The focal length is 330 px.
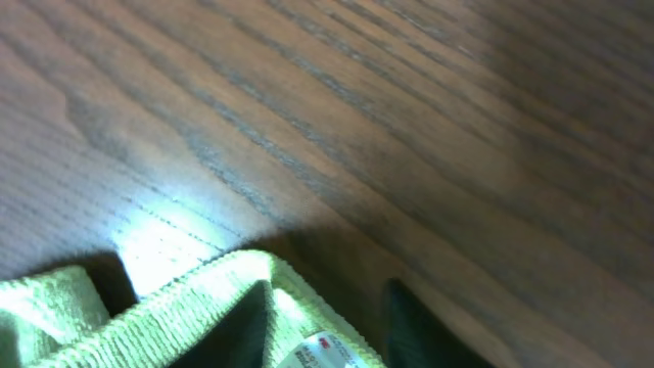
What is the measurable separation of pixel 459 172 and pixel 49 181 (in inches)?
5.67

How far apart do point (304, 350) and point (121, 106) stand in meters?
0.10

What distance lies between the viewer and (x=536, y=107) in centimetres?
11.1

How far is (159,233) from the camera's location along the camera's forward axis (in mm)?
117

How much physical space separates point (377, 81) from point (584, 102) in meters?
0.07

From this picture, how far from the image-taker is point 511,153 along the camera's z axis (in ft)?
0.37

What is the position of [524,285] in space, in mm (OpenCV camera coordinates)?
(69, 35, 113)

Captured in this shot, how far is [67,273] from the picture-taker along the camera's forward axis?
110mm

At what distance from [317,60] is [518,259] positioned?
9.6 centimetres

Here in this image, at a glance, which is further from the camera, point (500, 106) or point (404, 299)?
point (500, 106)

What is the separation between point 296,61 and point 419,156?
53mm

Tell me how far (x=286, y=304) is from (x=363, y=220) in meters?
0.04

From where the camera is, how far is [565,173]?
0.365 ft

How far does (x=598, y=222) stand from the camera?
11.1 centimetres

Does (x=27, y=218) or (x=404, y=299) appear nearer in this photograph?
(x=404, y=299)

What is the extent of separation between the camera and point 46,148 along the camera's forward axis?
0.383ft

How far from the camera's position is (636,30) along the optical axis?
10.8cm

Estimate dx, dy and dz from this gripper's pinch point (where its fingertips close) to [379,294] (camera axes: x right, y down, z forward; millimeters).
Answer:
(20, 4, 20)

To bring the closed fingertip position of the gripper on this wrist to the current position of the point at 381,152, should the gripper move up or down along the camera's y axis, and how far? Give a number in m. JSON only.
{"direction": "up", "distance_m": 0.045}

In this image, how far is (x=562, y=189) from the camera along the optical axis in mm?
111

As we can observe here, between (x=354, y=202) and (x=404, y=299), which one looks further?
(x=354, y=202)

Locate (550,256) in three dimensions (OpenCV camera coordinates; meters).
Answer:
(0.077, 0.025, 0.112)

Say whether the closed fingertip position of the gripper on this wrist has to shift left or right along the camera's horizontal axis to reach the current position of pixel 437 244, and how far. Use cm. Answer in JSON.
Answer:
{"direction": "right", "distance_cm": 3.9}

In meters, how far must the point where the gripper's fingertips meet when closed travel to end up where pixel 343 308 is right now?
0.02

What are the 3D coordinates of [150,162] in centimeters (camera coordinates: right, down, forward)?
(-6.1, -0.7, 11.6)
